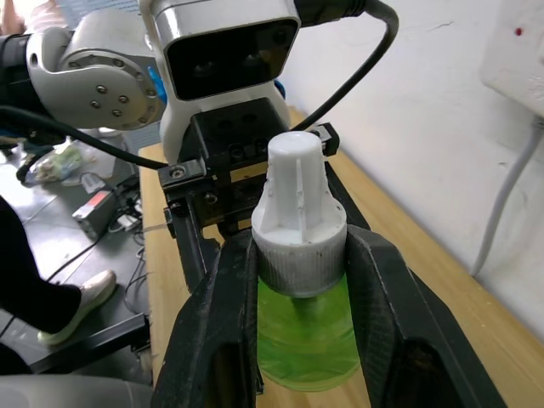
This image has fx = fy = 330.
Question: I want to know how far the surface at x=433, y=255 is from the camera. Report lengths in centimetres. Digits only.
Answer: 35.1

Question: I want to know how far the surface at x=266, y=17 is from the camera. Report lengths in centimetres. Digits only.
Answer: 10.1

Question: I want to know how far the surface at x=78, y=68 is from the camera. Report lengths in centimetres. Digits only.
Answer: 18.8

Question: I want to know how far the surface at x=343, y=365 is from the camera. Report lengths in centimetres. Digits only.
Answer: 10.6

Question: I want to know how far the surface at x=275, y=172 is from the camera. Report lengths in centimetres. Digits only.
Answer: 8.3

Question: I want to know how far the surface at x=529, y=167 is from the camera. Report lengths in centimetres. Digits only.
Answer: 24.6

